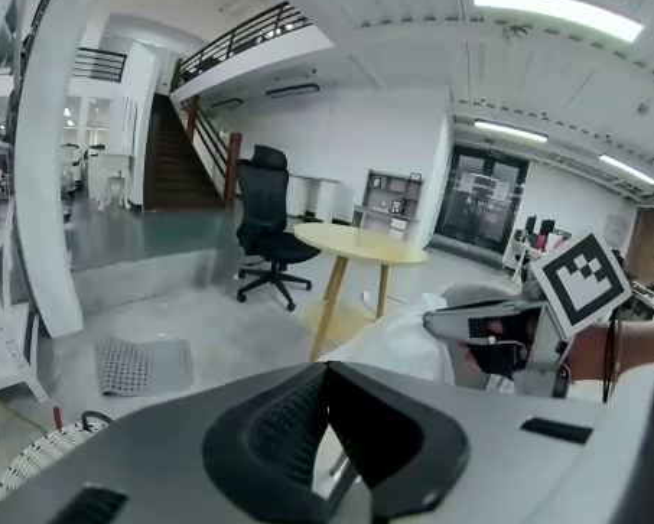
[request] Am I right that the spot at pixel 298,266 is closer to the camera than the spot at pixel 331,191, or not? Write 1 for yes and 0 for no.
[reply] 1
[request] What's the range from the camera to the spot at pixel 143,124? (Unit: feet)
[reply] around 6.4 ft
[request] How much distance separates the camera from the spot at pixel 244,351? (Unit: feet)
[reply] around 3.7 ft
